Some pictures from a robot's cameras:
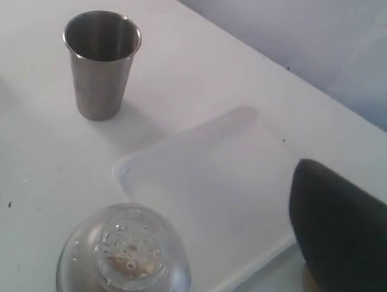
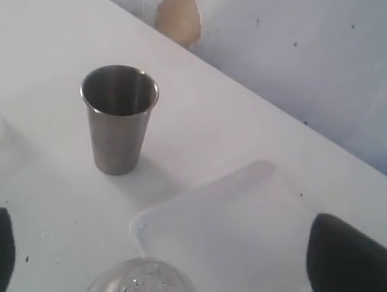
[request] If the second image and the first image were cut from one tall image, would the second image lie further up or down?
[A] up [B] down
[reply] A
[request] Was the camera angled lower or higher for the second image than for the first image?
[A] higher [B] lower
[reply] A
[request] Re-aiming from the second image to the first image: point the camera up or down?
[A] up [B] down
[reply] B
